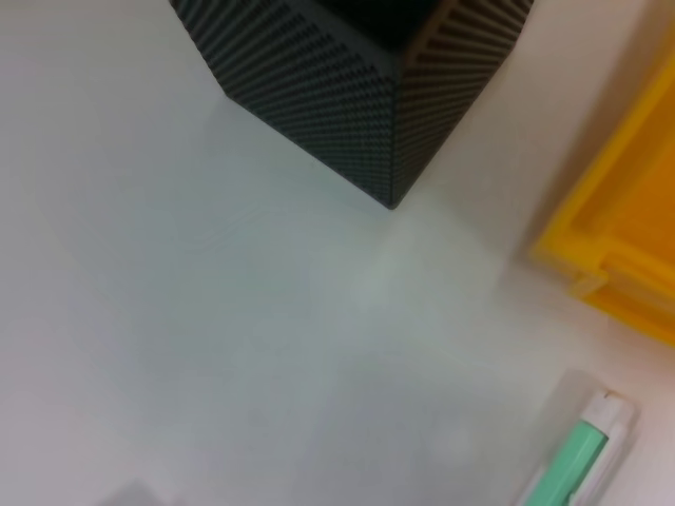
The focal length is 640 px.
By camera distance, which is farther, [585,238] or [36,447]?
[36,447]

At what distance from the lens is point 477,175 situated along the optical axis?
20.9 centimetres

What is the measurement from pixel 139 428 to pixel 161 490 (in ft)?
0.066

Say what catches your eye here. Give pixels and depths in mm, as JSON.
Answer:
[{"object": "pen holder", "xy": [359, 85], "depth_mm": 124}]

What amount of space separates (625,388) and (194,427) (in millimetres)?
134

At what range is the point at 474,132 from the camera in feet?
0.694

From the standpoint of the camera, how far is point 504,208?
20.7 cm

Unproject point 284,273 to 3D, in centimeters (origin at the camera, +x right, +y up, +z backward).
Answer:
(-2.0, -0.6, -20.8)

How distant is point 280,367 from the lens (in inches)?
8.00

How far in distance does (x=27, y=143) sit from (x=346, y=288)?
0.120 meters

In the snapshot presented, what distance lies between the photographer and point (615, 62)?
0.212 meters

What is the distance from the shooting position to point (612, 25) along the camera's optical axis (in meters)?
0.214

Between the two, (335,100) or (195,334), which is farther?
(195,334)

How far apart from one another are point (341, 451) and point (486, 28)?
0.420 feet

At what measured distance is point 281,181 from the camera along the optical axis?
0.213 m

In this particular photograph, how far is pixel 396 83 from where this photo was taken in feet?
0.367

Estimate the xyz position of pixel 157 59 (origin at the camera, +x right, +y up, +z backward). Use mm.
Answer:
(-64, 67, -222)
